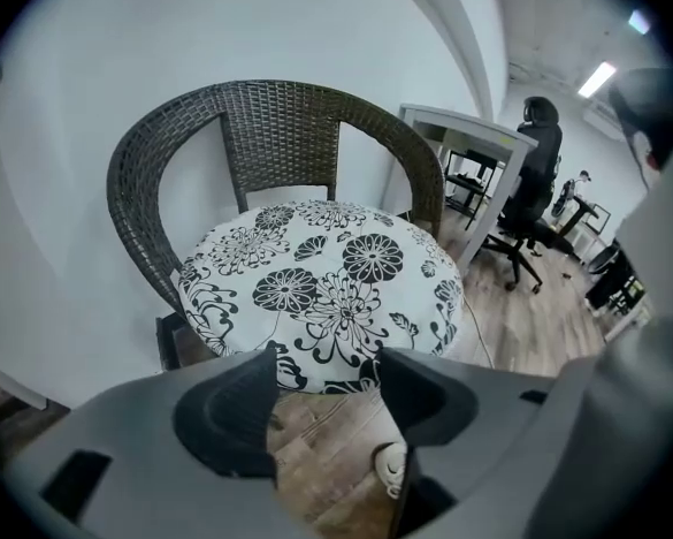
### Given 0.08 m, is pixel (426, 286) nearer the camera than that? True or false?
false

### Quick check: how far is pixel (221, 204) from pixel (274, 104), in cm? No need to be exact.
That's roughly 27 cm.

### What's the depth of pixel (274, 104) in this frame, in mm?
Looks like 280 mm.

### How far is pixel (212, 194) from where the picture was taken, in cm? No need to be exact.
It's about 34 cm away.

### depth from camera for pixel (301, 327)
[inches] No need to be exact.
About 6 in.

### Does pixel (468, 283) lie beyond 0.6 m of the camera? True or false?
true

